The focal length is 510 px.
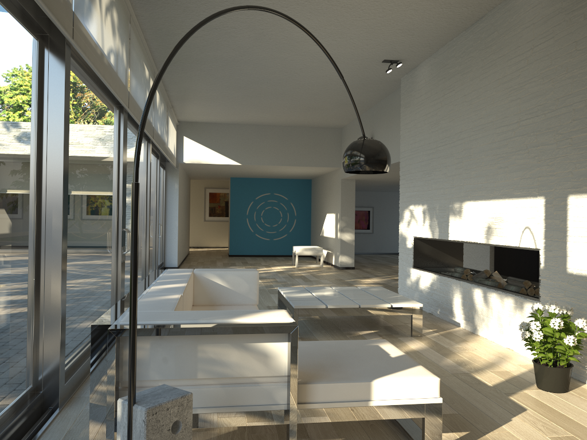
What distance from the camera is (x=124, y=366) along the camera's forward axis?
212cm

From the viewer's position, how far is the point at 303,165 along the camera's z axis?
10856 millimetres

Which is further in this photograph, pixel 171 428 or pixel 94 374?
pixel 94 374

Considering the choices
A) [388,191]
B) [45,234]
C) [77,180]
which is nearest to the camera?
[45,234]

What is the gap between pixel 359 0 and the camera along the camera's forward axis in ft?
14.9

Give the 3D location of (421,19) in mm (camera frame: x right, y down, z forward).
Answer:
(1247, -1892, 4947)

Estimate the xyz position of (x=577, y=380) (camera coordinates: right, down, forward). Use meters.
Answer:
(1.97, 1.16, 3.52)

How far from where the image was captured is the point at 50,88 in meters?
2.85

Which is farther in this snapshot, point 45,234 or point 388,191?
point 388,191

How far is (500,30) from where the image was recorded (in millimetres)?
4556

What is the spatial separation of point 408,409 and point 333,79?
220 inches

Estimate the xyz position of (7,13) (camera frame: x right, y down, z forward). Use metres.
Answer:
(-1.35, -0.94, 2.39)

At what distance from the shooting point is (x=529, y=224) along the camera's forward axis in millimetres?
4104

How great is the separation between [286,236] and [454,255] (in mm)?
8007

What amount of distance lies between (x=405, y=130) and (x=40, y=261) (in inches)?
202

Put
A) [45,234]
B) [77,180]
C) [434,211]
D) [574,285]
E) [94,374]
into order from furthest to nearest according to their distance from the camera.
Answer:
[434,211] → [574,285] → [77,180] → [45,234] → [94,374]

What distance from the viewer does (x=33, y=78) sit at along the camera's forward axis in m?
2.74

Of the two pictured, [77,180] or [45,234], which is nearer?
[45,234]

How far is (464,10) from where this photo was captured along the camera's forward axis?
15.5 feet

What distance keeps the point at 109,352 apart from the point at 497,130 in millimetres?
3844

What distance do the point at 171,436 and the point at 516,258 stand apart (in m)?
8.14

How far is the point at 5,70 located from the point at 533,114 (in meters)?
3.67

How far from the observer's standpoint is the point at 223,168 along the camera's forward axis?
37.5 feet
